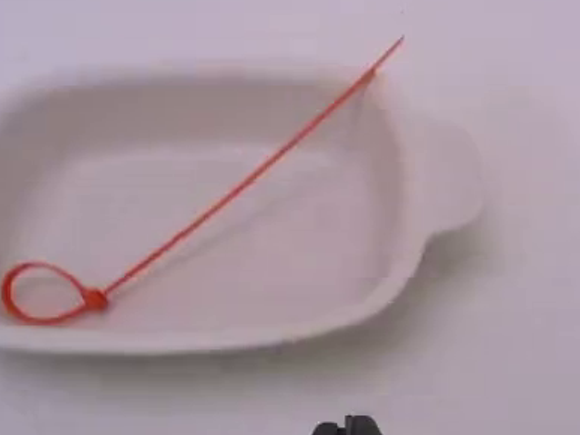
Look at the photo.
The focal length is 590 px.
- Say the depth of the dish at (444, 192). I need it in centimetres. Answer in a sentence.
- Seen from the camera, the dish at (444, 192) lies at a depth of 22.4 cm.
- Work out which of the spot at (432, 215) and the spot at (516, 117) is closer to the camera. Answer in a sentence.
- When the spot at (432, 215) and the spot at (516, 117) are compared by distance to the camera, the closer is the spot at (432, 215).
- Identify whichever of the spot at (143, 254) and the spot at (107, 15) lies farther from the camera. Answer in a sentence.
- Depth comparison of the spot at (143, 254) and the spot at (107, 15): the farther is the spot at (107, 15).
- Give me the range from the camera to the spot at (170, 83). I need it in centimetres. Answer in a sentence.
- The z-distance from the camera to the spot at (170, 83) is 28.8 cm.
